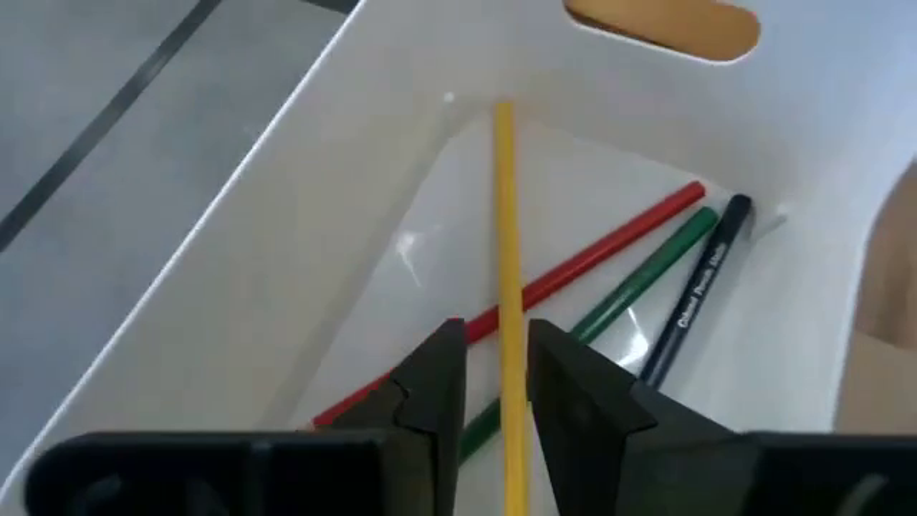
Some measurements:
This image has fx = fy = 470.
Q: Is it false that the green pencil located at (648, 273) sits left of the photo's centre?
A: yes
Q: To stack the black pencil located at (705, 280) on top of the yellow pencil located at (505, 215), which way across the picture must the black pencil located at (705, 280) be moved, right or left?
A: left
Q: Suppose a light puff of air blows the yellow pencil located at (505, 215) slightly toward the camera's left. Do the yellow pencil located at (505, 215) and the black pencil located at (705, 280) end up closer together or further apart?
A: further apart
